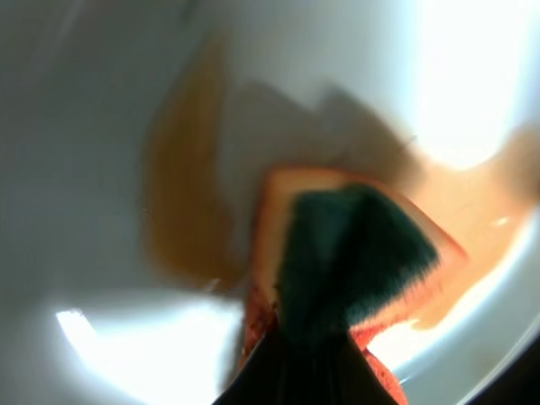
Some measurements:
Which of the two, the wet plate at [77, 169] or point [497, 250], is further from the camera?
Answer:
point [497, 250]
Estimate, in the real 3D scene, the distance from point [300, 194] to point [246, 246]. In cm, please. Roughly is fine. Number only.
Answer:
2
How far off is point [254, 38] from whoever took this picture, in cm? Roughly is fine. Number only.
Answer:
8
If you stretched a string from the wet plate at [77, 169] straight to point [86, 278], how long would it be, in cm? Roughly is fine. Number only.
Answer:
3
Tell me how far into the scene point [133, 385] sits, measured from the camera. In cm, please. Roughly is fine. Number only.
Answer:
11
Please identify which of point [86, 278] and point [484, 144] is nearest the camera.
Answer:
point [86, 278]
